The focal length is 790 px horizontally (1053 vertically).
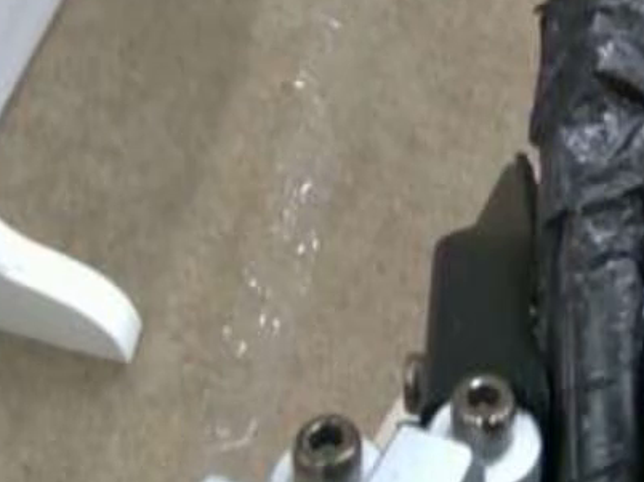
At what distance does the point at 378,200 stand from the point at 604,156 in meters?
0.534

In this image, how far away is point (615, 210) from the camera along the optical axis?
9.3 cm

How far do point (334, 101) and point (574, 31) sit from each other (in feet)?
1.889

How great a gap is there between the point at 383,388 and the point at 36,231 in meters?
0.253

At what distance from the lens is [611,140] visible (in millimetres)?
95

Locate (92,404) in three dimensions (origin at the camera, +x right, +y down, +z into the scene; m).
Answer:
(-0.141, 0.077, 0.539)

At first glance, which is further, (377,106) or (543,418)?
(377,106)

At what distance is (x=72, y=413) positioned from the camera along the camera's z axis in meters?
0.535

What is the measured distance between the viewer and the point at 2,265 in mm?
515

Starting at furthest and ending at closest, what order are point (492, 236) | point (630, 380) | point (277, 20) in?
point (277, 20), point (492, 236), point (630, 380)

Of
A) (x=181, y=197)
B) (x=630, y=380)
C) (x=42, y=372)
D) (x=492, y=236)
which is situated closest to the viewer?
(x=630, y=380)

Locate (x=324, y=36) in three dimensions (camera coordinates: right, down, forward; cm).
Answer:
(0.5, -13.6, 70.4)

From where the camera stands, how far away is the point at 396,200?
0.631m

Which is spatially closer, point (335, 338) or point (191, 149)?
point (335, 338)

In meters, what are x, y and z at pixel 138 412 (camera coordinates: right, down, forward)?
(-0.113, 0.082, 0.539)

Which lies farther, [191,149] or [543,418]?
[191,149]

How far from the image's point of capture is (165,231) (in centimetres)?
60.1

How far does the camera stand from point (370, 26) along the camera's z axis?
716mm

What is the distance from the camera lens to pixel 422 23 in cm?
72.3

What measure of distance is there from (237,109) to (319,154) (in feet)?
0.234

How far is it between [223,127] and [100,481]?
0.228 m

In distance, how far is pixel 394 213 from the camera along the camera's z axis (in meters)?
0.626

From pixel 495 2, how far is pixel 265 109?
24.9 centimetres
